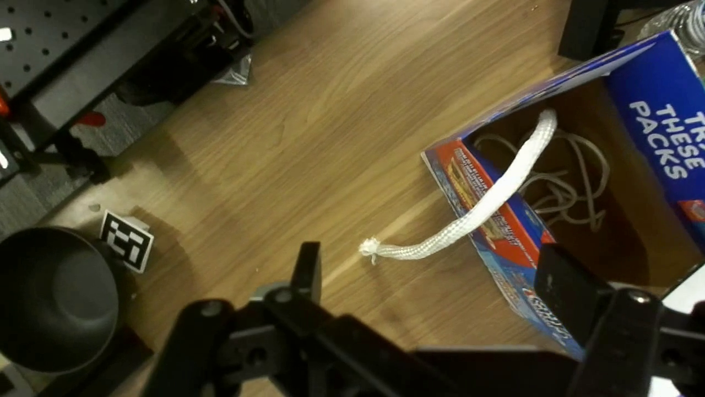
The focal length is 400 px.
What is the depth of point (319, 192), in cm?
52.5
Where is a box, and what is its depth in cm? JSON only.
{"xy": [625, 100], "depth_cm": 35.9}
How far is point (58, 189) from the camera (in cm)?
124.8
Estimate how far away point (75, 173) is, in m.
0.48
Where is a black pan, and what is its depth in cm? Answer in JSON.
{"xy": [59, 272], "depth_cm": 52.0}
